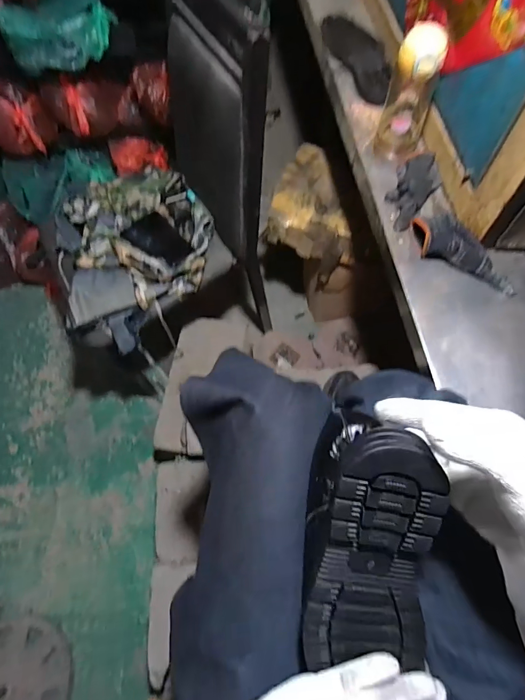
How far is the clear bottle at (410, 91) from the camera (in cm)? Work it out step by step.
Edge pixels: (428, 20), (393, 161)
Physical size: about 23.9 cm
Apparent size = sqrt((428 - 393)^2 + (161 - 20)^2) = 145 px
Focal length: about 400 px
Depth = focal length * physical size / apparent size = 400 * 23.9 / 145 = 65.9 cm
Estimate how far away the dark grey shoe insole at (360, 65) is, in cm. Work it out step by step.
Edge pixels: (326, 16), (385, 100)
Physical size: about 21.9 cm
Apparent size = sqrt((385 - 326)^2 + (100 - 16)^2) = 103 px
Depth = focal length * physical size / apparent size = 400 * 21.9 / 103 = 85.0 cm
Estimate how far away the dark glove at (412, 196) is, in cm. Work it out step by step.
Edge pixels: (437, 168), (393, 226)
Physical size: about 12.5 cm
Apparent size = sqrt((437 - 393)^2 + (226 - 168)^2) = 73 px
Depth = focal length * physical size / apparent size = 400 * 12.5 / 73 = 68.5 cm
